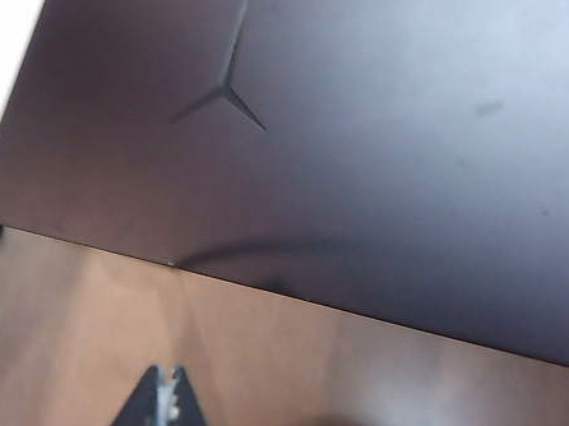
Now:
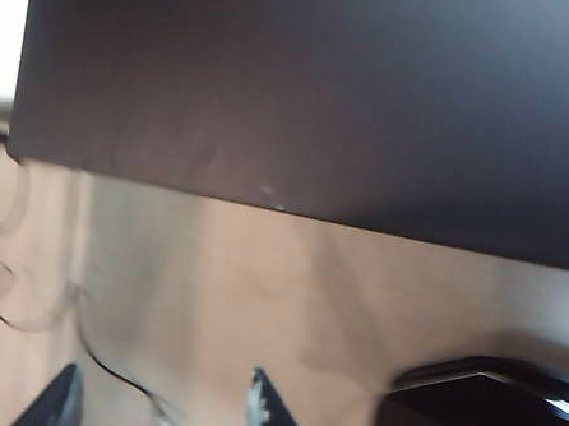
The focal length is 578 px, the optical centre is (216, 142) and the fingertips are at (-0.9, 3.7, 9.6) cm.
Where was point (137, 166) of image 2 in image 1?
[74, 231]
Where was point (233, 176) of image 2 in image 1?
[142, 243]
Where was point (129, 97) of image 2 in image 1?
[78, 185]
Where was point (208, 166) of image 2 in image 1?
[126, 235]
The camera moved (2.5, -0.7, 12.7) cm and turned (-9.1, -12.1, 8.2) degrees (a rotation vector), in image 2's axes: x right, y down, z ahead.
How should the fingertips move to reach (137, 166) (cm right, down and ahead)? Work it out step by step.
Match in image 1: (74, 231)
Lens distortion: small
With the camera's turn undone = (74, 231) rotated by (9.1, 12.1, -8.2) degrees = (207, 147)
Shift in x = 207 − 137 = 70 px
Pixels from centre = 207 − 216 = -9 px
Depth = (focal length × move right − pixels from centre × move ahead) / shift = (578 × 2.5 − (-9) × 12.7) / 70 = (1445 − (-114.3)) / 70 = 1559.3 / 70 = 22.3 cm
Right of the camera = (x − centre x) × depth / focal length = (137 − 216) × 22.3 / 578 = -3.0 cm
Down from the camera = (y − centre y) × depth / focal length = (166 − 142) × 22.3 / 578 = 0.9 cm
From the fingertips = (right, down, depth) − fingertips = (-3.0, 0.9, 22.3) − (-0.9, 3.7, 9.6) = (-2.1, -2.8, 12.7) cm
Would the fingertips close on that exact spot? no
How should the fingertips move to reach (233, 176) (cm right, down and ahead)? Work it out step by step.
Match in image 1: (142, 243)
Lens distortion: small
With the camera's turn undone = (142, 243) rotated by (9.1, 12.1, -8.2) degrees = (273, 151)
Shift in x = 273 − 233 = 40 px
Pixels from centre = 273 − 216 = 57 px
Depth = (focal length × move right − pixels from centre × move ahead) / shift = (578 × 2.5 − 57 × 12.7) / 40 = (1445 − 723.9) / 40 = 721.1 / 40 = 18.0 cm
Right of the camera = (x − centre x) × depth / focal length = (233 − 216) × 18.0 / 578 = 0.5 cm
Down from the camera = (y − centre y) × depth / focal length = (176 − 142) × 18.0 / 578 = 1.1 cm
From the fingertips = (right, down, depth) − fingertips = (0.5, 1.1, 18.0) − (-0.9, 3.7, 9.6) = (1.4, -2.6, 8.4) cm
Would the fingertips close on that exact spot? no
